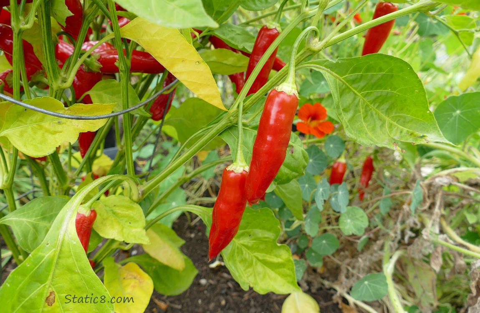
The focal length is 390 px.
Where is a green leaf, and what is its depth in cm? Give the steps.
Pixel: (380, 100)
Opposite edges: (313, 61), (448, 141)
Size in the image = √((448 − 313)² + (141 − 61)²) = 157 px
Actual size ≈ 10.0 cm
Distance = focal length × actual size / size in the image = 390 × 10.0 / 157 = 24.8 cm
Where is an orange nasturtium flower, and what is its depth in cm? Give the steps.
Pixel: (314, 120)
Opposite edges: (300, 107), (329, 133)
Size in the image = √((329 − 300)² + (133 − 107)²) = 39 px
Actual size ≈ 4.8 cm
Distance = focal length × actual size / size in the image = 390 × 4.8 / 39 = 48.0 cm
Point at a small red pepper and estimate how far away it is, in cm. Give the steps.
Pixel: (270, 143)
Opposite edges: (253, 203), (284, 92)
Size in the image = √((284 − 253)² + (203 − 92)²) = 115 px
Actual size ≈ 6.7 cm
Distance = focal length × actual size / size in the image = 390 × 6.7 / 115 = 22.7 cm
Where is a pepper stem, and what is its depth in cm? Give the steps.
Pixel: (239, 156)
Opposite edges: (238, 172), (242, 101)
Size in the image = √((242 − 238)² + (172 − 101)²) = 71 px
Actual size ≈ 4.5 cm
Distance = focal length × actual size / size in the image = 390 × 4.5 / 71 = 24.7 cm
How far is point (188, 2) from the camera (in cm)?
16.0
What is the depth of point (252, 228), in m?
0.34
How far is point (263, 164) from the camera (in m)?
0.23
